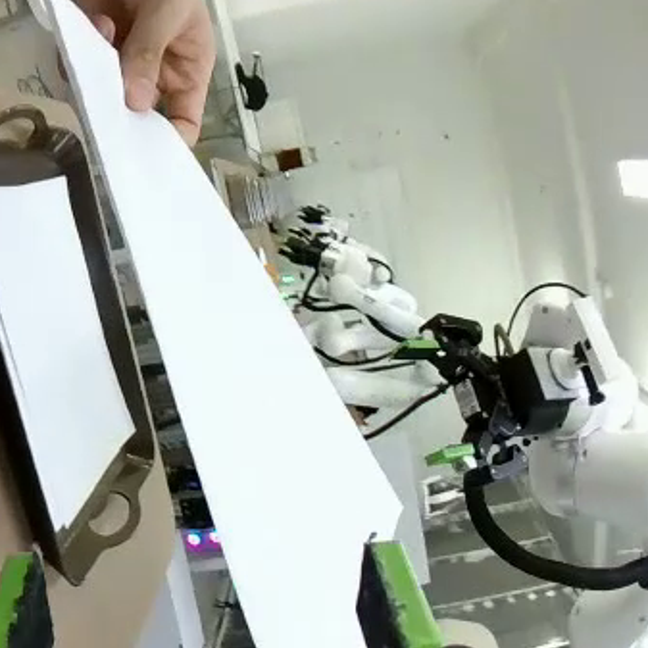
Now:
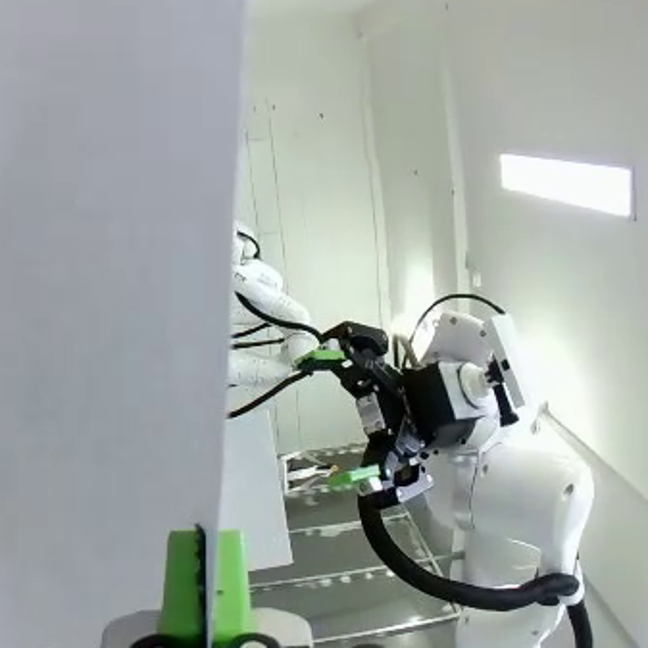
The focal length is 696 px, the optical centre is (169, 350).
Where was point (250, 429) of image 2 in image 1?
[387, 450]
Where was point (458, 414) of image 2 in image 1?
[548, 395]
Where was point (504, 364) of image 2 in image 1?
[586, 343]
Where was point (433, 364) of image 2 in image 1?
[524, 349]
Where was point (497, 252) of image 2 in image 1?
[625, 262]
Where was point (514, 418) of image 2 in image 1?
[601, 396]
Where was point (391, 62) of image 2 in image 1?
[506, 77]
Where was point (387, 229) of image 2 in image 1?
[519, 247]
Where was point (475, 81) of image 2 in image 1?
[588, 89]
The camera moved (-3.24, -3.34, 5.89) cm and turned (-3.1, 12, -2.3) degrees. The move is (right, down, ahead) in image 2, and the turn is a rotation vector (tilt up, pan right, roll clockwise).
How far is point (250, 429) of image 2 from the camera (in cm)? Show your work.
Match in image 1: (387, 450)
Lens distortion: too large to triangulate
Depth ~ 241.3 cm
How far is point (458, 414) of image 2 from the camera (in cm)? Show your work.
Match in image 1: (548, 395)
Lens distortion: too large to triangulate
Depth ~ 53.0 cm
